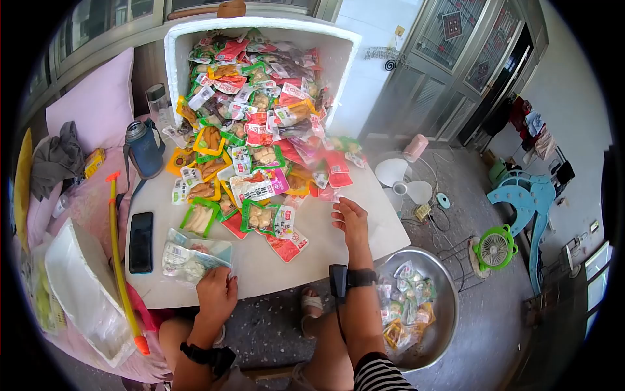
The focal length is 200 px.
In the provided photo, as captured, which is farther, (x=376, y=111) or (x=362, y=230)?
(x=376, y=111)

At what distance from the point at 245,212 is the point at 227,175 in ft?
0.39

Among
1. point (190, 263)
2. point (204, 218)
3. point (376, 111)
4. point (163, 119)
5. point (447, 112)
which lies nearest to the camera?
point (190, 263)

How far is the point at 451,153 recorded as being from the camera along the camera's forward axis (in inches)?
79.66

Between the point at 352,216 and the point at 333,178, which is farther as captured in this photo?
the point at 333,178

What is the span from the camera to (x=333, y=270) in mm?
381

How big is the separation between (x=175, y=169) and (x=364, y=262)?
0.54 m

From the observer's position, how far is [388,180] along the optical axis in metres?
1.02

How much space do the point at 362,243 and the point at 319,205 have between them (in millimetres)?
169

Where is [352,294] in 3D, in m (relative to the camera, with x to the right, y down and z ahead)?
(0.082, 0.204, 0.371)

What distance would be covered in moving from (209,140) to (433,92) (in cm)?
152.3

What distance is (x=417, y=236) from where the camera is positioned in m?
1.18

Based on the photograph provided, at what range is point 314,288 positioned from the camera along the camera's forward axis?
0.82 meters

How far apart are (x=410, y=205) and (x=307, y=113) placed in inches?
41.19

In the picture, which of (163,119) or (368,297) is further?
(163,119)

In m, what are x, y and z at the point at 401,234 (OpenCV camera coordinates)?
(0.265, 0.115, 0.552)

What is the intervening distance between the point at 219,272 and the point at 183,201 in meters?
0.23

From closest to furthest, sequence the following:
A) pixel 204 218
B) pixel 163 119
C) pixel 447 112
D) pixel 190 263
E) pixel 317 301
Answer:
pixel 190 263, pixel 204 218, pixel 163 119, pixel 317 301, pixel 447 112

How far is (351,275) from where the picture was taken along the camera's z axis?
38.0 cm

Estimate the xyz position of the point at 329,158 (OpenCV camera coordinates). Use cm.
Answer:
(4.8, -11.0, 58.5)

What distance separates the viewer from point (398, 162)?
948 mm

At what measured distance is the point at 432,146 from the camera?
183.4cm

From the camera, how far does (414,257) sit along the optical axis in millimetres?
966
